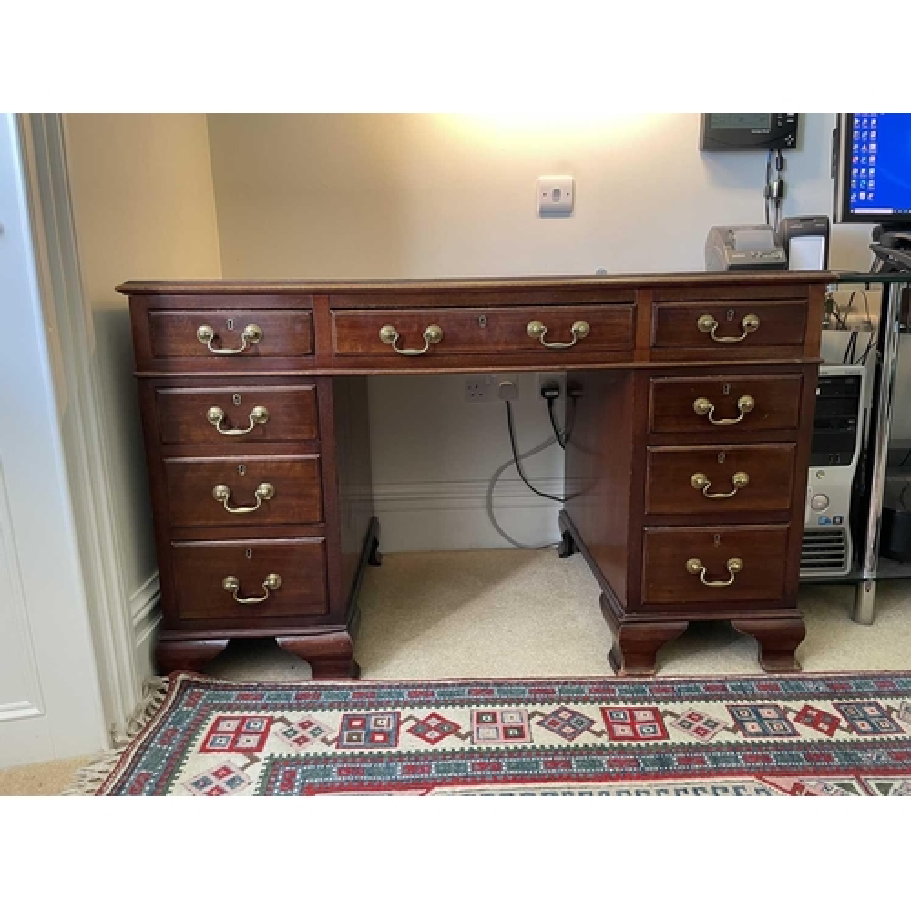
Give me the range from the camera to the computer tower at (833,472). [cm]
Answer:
Close to 201.2 centimetres.
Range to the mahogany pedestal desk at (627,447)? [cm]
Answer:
It's 185.8 centimetres away.
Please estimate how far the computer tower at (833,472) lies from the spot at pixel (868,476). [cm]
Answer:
Somewhere around 8.8 centimetres.
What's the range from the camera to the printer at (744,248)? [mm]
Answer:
1984 millimetres from the camera.
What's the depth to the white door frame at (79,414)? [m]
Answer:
Depth: 1.641 metres.
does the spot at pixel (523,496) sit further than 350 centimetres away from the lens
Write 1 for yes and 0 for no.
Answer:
0
